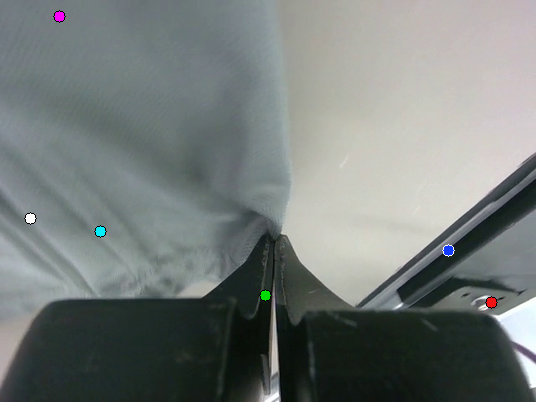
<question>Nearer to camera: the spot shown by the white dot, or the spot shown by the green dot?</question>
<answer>The spot shown by the green dot.</answer>
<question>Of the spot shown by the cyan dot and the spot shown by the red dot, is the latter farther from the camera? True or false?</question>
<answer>True.</answer>
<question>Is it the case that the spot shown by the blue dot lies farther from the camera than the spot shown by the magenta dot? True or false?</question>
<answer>True.</answer>
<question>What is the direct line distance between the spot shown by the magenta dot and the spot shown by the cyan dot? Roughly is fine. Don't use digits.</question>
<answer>Ten centimetres.</answer>
